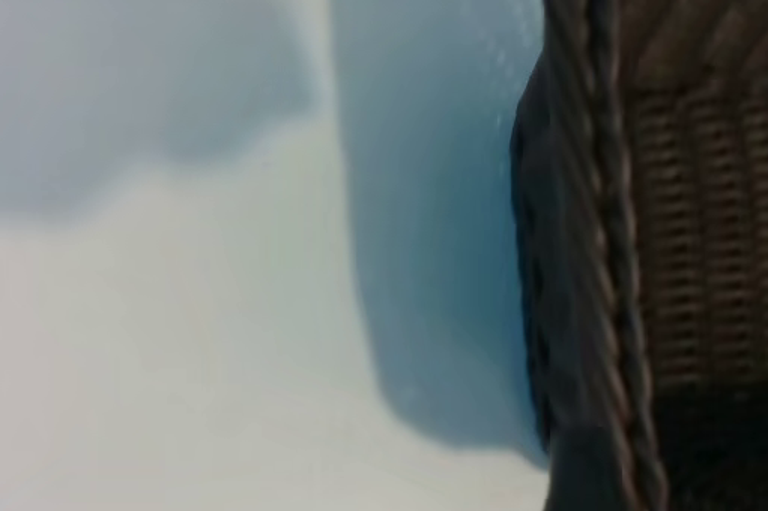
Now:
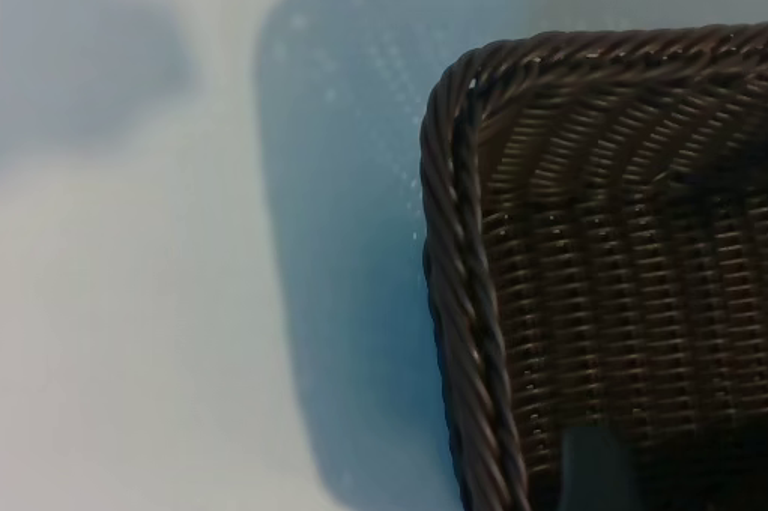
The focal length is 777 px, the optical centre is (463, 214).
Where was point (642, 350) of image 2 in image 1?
[749, 271]
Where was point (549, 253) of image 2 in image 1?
[652, 150]
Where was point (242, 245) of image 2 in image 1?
[296, 110]
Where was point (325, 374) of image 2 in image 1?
[387, 271]
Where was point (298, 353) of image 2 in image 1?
[357, 243]
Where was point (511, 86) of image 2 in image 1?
out of view
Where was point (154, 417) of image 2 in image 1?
[186, 303]
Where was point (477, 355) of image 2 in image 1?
[601, 235]
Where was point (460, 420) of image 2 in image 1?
[575, 318]
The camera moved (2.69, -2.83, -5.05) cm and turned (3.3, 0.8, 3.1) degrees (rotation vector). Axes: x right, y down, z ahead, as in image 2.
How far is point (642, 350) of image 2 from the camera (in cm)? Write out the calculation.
Same point in image 1: (749, 271)
Lens distortion: small
Without the rotation = (749, 271) rotated by (-3.3, -0.8, -3.1) degrees = (742, 300)
Parallax in x = 742 − 642 = 100 px
Pixels from centre = 742 − 463 = 279 px
Depth = (focal length × move right − pixels from centre × move ahead) / parallax = (777 × 2.69 − 279 × (-5.05)) / 100 = (2090.13 − (-1408.95)) / 100 = 3499.08 / 100 = 35.0 cm
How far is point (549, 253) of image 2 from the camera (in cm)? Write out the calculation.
Same point in image 1: (652, 150)
Lens distortion: small
Without the rotation = (652, 150) rotated by (-3.3, -0.8, -3.1) degrees = (637, 185)
Parallax in x = 637 − 549 = 88 px
Pixels from centre = 637 − 463 = 174 px
Depth = (focal length × move right − pixels from centre × move ahead) / parallax = (777 × 2.69 − 174 × (-5.05)) / 88 = (2090.13 − (-878.7)) / 88 = 2968.83 / 88 = 33.7 cm
